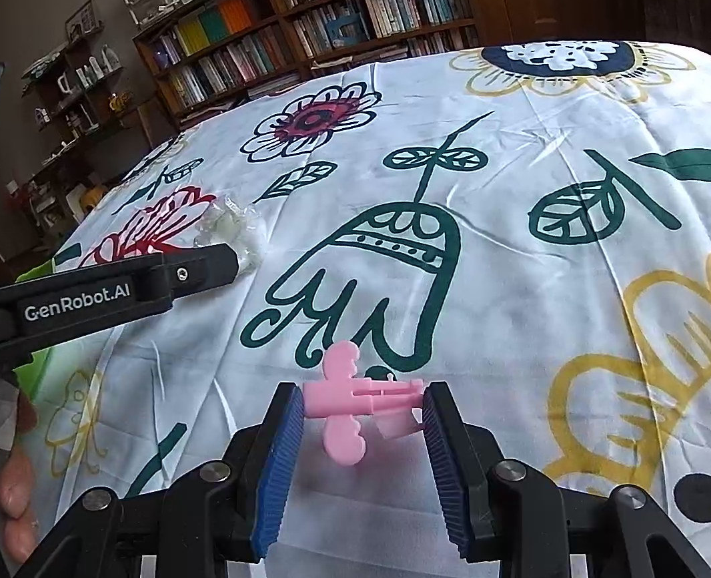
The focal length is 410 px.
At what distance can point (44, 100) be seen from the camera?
77.29 inches

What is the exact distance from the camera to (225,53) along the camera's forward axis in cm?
170.8

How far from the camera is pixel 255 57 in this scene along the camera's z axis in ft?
5.588

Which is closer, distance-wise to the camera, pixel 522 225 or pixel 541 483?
pixel 541 483

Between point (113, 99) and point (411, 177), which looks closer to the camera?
point (411, 177)

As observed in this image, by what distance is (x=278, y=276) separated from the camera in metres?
0.216

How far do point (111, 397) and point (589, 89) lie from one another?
389 millimetres

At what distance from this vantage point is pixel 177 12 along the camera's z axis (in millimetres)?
1514

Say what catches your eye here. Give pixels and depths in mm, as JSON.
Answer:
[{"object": "small pink plastic clip", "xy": [347, 397], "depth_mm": 127}]

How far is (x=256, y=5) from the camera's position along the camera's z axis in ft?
4.958

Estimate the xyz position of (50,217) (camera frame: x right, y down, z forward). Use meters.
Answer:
(-2.377, -0.544, 2.513)

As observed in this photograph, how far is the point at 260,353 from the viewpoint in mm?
183

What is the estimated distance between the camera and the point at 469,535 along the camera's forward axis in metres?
0.065

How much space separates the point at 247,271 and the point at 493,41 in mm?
1714

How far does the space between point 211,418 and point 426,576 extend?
112mm

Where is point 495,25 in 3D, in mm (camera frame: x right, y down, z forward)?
(587, -1119, 1405)

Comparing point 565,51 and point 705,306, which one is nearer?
point 705,306

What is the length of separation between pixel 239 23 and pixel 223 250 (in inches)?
76.16
